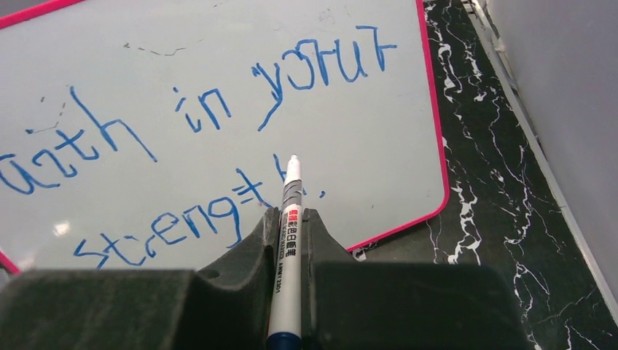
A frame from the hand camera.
The depth of the point at (x=14, y=243) is 27.1 centimeters.
The camera sees the point at (x=17, y=146) at a depth of 24.0 centimeters.
The point at (x=319, y=129) sits 28.8 centimeters from the camera.
The depth of the point at (x=159, y=219) is 28.9 centimeters.
In the real scene, the point at (x=52, y=101) and the point at (x=319, y=129) are separated by 20.8 centimeters, point to point.
